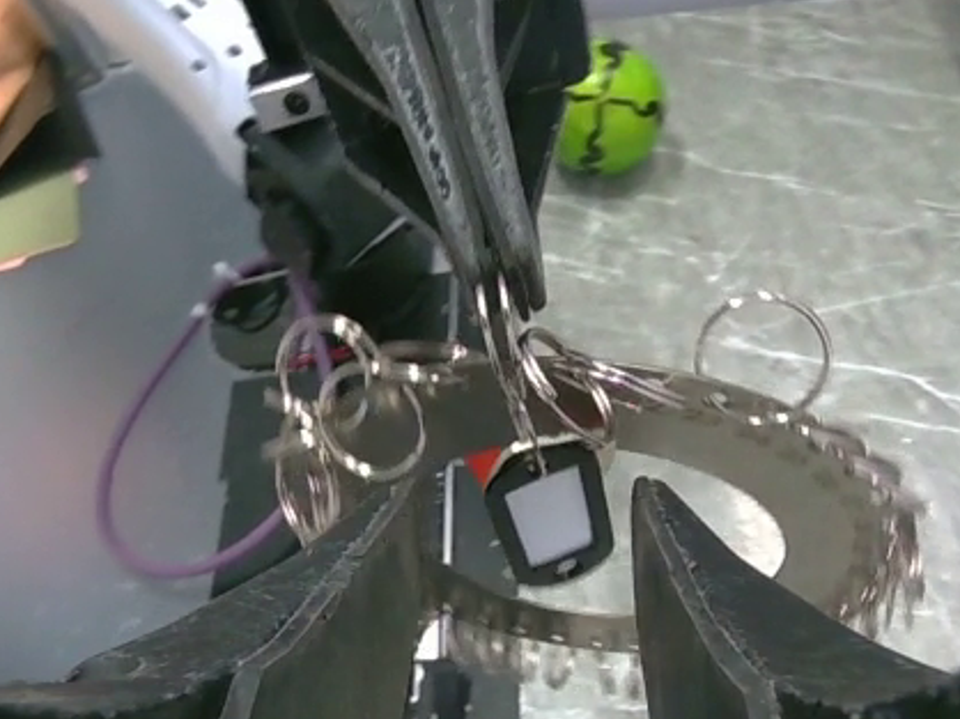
Query: Pulled directly away from the camera, would the black-rimmed tag at (545, 495) lead the way ahead of the green ball at (616, 104)?
Result: no
Query: Suppose the black-rimmed tag at (545, 495) and the green ball at (616, 104) were shifted, keeping their distances from the camera, so it looked straight through both. Which would be at the back, the green ball at (616, 104) or the black-rimmed tag at (545, 495)?
Result: the green ball
